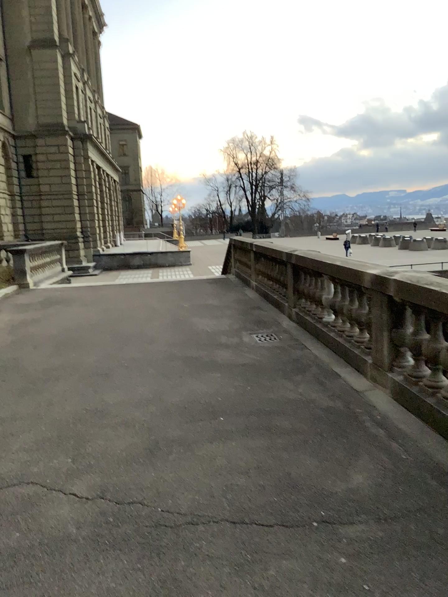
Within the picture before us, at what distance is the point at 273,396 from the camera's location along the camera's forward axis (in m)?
4.39

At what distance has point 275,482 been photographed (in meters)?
2.97

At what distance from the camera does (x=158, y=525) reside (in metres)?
2.56

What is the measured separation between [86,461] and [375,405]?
237 cm

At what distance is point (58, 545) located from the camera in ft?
7.89

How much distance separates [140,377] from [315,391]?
169 cm

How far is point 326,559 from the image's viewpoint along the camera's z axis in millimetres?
2316

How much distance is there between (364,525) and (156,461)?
4.37ft

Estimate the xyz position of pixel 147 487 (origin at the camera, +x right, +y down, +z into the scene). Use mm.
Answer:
(-446, 1148, 2916)

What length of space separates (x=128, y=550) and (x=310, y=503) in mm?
1021

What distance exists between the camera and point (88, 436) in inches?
143

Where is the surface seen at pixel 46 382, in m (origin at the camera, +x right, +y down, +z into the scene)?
(-1.70, 0.87, 4.78)

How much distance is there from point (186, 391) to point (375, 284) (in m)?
1.93

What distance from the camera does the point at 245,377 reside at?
4.88 meters

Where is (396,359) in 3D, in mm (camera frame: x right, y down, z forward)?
(1528, 592, 4371)

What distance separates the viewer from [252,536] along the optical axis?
248cm

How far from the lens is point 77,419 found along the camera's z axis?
392cm
